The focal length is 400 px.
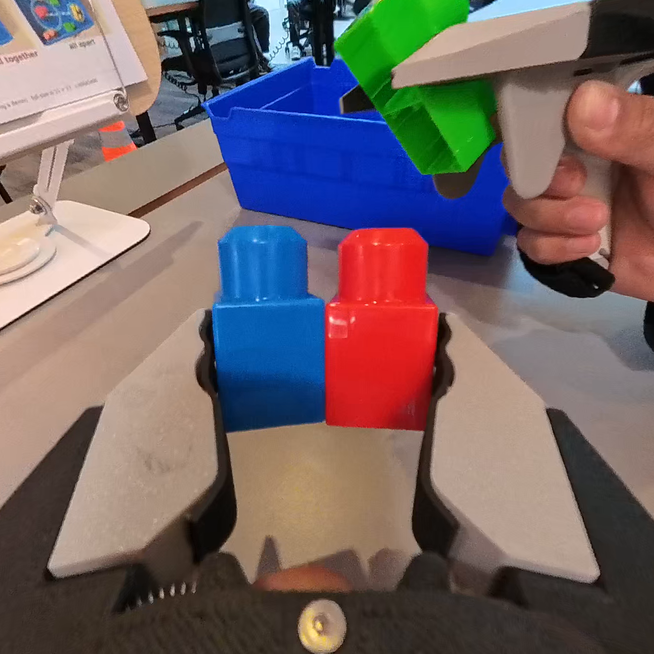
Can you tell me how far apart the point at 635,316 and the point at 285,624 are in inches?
13.20

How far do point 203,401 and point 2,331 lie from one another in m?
0.31

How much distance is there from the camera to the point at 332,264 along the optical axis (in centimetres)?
35.6

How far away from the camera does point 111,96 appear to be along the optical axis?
31.2 cm

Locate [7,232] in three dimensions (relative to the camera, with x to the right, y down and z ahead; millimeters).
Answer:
(-328, -95, 415)

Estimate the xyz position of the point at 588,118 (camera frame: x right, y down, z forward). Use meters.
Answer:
(0.096, -0.077, 0.153)

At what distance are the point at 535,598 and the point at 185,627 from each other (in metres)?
0.05

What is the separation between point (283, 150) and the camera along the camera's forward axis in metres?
0.36

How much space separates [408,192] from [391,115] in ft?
0.59

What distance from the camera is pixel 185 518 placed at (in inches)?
2.54

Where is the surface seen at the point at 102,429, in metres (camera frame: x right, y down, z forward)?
(-0.047, 0.021, 0.082)

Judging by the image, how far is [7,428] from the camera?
0.24 m

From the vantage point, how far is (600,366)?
257 mm

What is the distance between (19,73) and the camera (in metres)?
0.27

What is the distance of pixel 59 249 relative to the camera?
0.39m

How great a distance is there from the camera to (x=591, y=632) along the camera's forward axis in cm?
5.1

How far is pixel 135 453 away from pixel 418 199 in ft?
1.04
